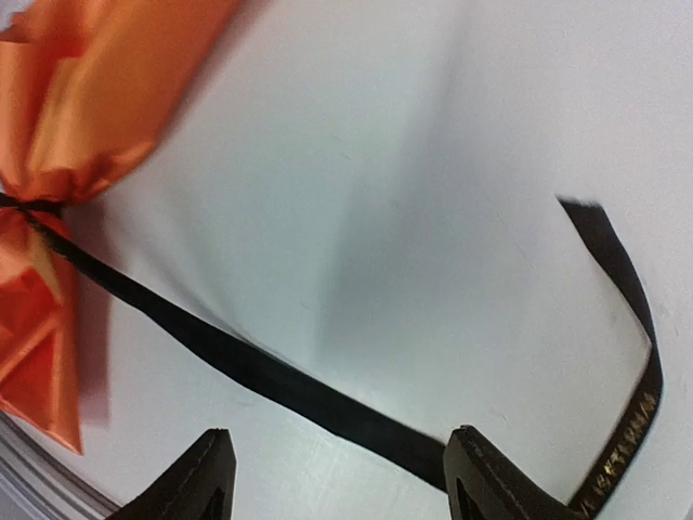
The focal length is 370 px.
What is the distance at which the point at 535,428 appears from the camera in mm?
191

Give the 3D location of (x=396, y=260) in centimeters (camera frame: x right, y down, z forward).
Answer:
(3.3, 0.0, 20.7)

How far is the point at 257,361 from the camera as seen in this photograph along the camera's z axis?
21.6 cm

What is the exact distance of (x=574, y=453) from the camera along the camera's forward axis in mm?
186

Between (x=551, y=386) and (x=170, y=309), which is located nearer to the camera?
(x=551, y=386)

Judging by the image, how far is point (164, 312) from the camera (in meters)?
0.225

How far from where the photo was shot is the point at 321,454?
0.208 meters

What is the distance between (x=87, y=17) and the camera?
146 mm

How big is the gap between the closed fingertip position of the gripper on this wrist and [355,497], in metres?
0.148

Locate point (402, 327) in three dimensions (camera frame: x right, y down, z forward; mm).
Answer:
(36, 38, 205)

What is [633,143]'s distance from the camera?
7.42 inches

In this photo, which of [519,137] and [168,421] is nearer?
[519,137]

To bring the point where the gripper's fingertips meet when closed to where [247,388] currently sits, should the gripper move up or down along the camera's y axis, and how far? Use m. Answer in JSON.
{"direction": "down", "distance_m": 0.027}

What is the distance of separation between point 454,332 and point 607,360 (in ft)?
0.351

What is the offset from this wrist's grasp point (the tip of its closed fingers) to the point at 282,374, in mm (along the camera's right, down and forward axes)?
(-36, 16, 119)

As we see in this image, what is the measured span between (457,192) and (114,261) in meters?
0.232

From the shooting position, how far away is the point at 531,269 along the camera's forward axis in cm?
19.7

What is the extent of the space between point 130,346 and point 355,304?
159 mm

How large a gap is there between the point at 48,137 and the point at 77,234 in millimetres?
99

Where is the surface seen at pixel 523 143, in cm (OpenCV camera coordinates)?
(11.2, -7.1, 20.0)

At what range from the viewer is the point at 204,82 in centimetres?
22.9

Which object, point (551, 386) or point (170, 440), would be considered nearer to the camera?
point (551, 386)

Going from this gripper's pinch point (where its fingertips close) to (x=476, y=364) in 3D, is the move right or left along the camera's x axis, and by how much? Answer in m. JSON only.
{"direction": "right", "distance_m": 0.077}

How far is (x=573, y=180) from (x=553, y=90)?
0.202 ft

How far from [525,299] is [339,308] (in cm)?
10.8
